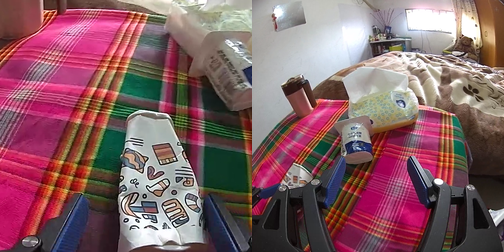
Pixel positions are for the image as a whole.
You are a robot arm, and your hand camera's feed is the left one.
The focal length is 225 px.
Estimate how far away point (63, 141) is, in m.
0.15
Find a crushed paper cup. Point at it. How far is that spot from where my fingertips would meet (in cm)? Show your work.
Where the fingertips would meet: at (147, 197), depth ≈ 13.1 cm
Crushed paper cup: at (158, 192), depth ≈ 10.7 cm
Forward = object depth - fingertip depth = 10.7 - 13.1 = -2.4 cm
Right of the fingertips ≈ 0.6 cm
Down from the fingertips ≈ -0.9 cm
Straight-line distance = √(forward² + right² + down²) = √((-2.4)² + 0.6² + (-0.9)²) = 2.6 cm
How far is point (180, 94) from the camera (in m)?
0.20
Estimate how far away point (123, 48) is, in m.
0.24
